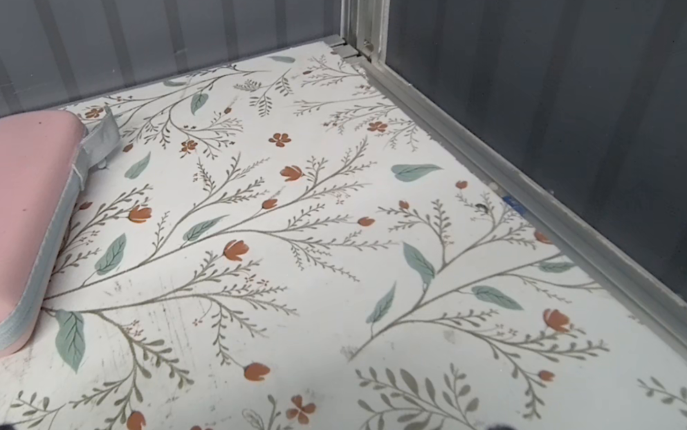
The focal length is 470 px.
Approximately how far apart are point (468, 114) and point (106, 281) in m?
0.311

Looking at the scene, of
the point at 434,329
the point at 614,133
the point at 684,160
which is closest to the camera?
the point at 434,329

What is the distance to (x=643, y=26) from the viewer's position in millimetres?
275

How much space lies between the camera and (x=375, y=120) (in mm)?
387

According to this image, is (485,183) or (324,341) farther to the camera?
(485,183)

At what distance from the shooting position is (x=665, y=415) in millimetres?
232

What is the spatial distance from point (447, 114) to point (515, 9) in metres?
0.088

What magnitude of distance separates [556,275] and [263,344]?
0.164 meters

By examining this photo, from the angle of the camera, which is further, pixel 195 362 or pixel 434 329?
pixel 434 329

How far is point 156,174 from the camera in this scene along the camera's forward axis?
12.85 inches

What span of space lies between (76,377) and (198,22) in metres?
0.333

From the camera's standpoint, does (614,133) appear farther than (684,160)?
Yes

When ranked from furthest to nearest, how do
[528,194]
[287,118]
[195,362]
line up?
[287,118] > [528,194] > [195,362]

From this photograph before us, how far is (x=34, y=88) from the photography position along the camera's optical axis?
1.275ft

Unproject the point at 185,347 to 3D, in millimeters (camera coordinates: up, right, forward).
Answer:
(-63, -82, 232)

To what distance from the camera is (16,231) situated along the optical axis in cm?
22.0

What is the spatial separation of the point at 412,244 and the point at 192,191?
0.151 meters

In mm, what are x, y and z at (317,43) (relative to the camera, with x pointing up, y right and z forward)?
(170, -31, 488)

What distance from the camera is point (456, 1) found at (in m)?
0.390

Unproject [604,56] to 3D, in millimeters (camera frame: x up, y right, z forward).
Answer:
(87, 147, 298)

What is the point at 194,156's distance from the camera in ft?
1.129

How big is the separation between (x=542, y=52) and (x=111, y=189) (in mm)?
309

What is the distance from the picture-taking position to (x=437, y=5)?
41.2 cm
